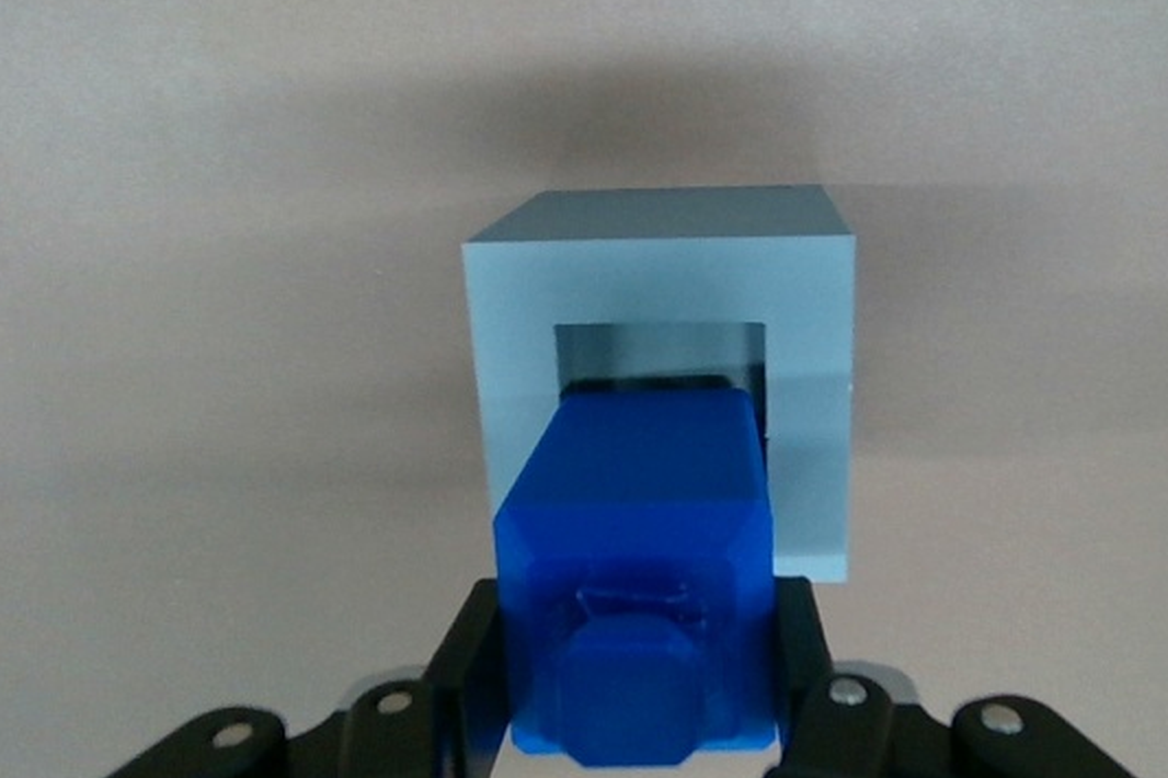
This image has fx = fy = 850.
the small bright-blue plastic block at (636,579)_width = 0.044 m
